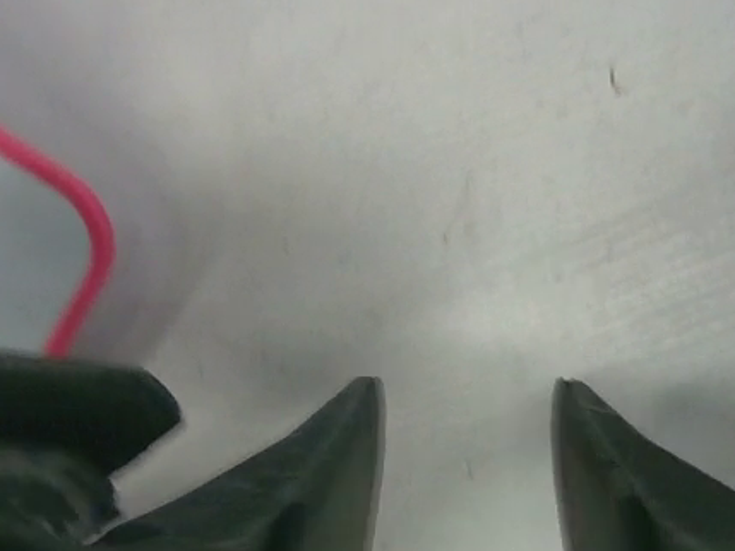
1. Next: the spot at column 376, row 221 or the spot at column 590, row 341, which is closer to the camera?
spot at column 590, row 341
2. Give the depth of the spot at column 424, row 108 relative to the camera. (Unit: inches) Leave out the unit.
9
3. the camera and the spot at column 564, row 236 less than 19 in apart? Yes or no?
Yes.
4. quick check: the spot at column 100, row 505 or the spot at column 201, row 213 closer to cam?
spot at column 100, row 505
